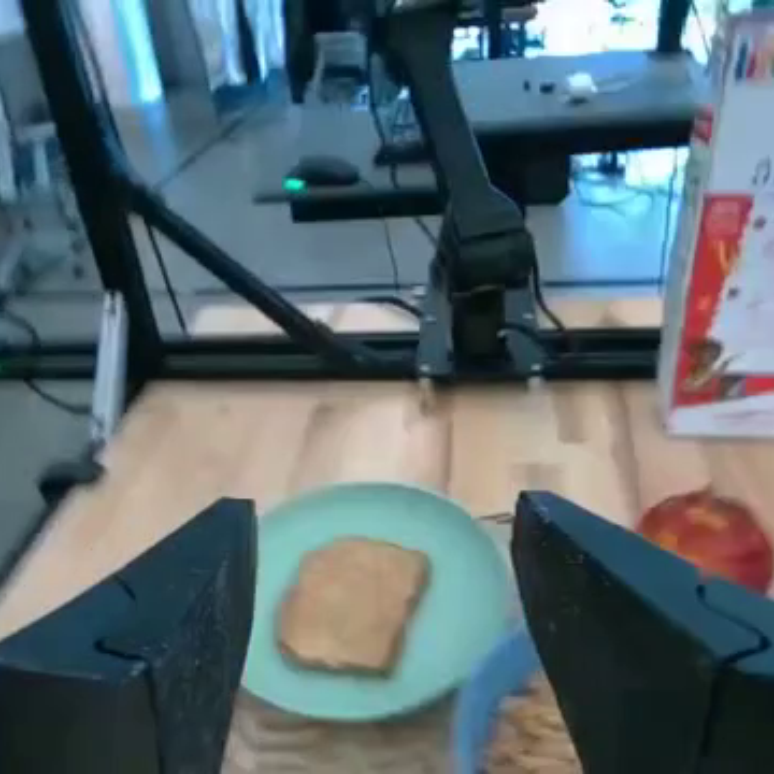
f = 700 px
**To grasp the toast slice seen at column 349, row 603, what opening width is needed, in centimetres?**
8.2 centimetres

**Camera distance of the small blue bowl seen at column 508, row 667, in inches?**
14.0 inches

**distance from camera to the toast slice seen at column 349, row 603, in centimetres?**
45.7 centimetres

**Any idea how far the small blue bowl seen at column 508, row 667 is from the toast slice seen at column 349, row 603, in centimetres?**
12.8 centimetres

